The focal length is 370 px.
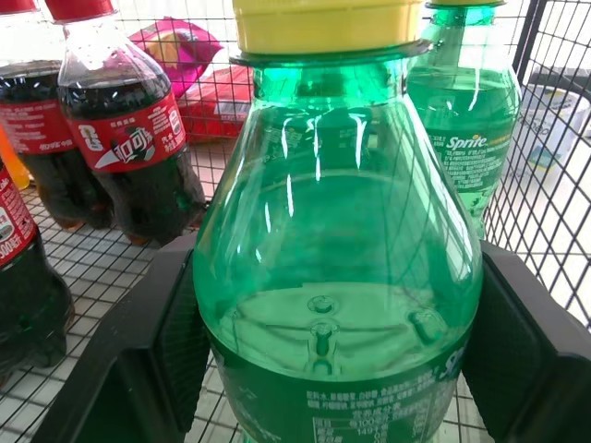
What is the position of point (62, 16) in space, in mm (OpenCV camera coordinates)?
(-117, -105, 184)

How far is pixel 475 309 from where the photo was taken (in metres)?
0.067

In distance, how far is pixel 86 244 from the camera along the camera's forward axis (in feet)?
0.926

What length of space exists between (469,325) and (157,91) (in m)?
0.201

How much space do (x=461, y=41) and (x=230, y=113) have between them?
11.12 inches

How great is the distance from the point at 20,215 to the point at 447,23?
203mm

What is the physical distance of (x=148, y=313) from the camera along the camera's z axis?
6.1 centimetres

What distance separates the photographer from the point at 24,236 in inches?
6.46

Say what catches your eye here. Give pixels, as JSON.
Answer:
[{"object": "bottle", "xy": [337, 278]}]

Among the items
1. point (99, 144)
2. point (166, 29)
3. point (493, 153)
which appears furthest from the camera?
point (166, 29)

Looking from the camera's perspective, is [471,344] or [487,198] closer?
[471,344]

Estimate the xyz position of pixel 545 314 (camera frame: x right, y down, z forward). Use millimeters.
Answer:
(43, 16, 60)

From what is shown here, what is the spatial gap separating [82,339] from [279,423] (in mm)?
185

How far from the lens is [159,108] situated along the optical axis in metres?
0.208

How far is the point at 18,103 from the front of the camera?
0.218 m

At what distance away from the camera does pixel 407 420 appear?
65 mm

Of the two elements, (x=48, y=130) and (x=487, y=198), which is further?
(x=48, y=130)

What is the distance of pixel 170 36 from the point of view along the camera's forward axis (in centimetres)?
40.4
